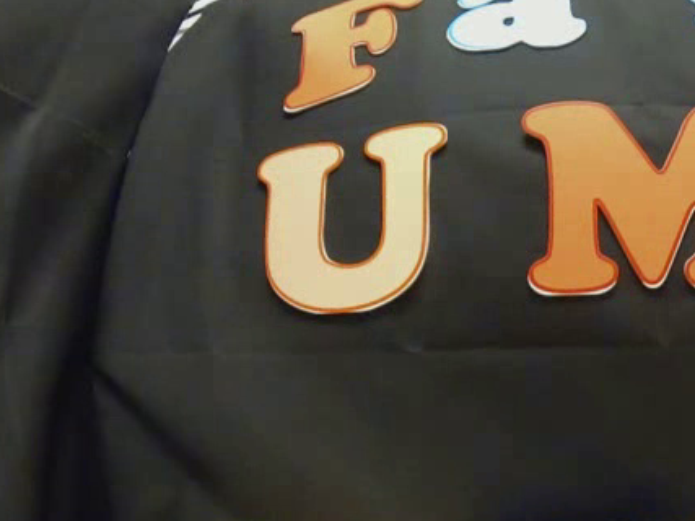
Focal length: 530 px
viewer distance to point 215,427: 77.3cm.
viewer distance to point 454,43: 87.0cm.
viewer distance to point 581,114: 69.3cm.
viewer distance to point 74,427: 76.0cm.
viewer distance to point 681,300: 57.8cm.
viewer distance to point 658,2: 72.5cm.
